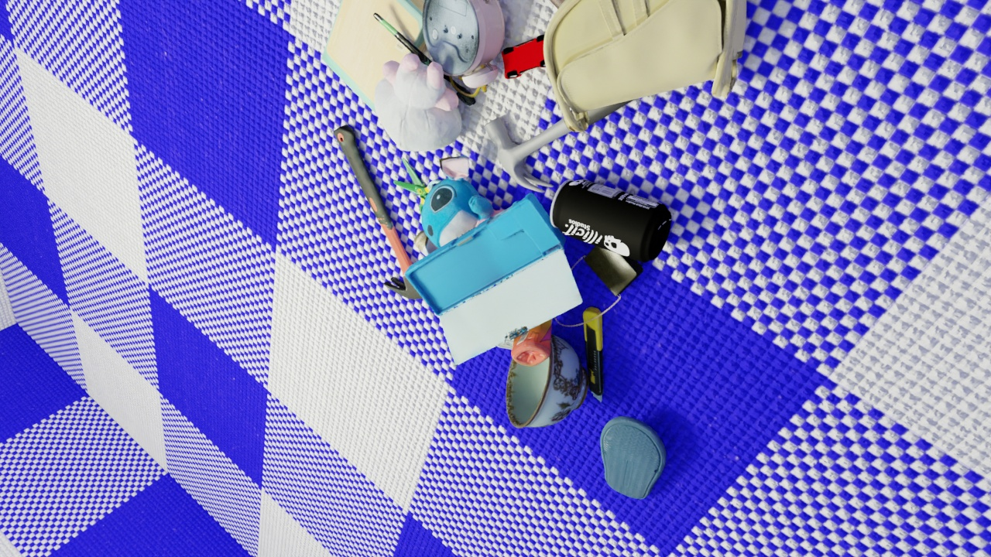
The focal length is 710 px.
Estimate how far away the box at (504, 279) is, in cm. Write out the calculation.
Opposite edges: (431, 311), (561, 236)
Physical span across the line of sight ≈ 22.1 cm
Span in pixels = sqrt((561 - 431)^2 + (311 - 236)^2) = 150 px
Depth = focal length * physical span / span in pixels = 710 * 22.1 / 150 = 104.6 cm
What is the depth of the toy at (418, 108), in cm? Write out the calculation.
Opposite edges: (412, 53), (412, 151)
Physical span across the line of sight ≈ 14.2 cm
Span in pixels = 151 - 53 = 98 px
Depth = focal length * physical span / span in pixels = 710 * 14.2 / 98 = 102.9 cm
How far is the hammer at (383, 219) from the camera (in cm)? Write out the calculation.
Opposite edges: (348, 125), (406, 298)
Physical span across the line of sight ≈ 32.4 cm
Span in pixels = sqrt((406 - 348)^2 + (298 - 125)^2) = 182 px
Depth = focal length * physical span / span in pixels = 710 * 32.4 / 182 = 126.4 cm
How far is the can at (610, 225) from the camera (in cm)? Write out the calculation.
Opposite edges: (553, 198), (667, 239)
Physical span across the line of sight ≈ 16.2 cm
Span in pixels = sqrt((667 - 553)^2 + (239 - 198)^2) = 121 px
Depth = focal length * physical span / span in pixels = 710 * 16.2 / 121 = 95.1 cm
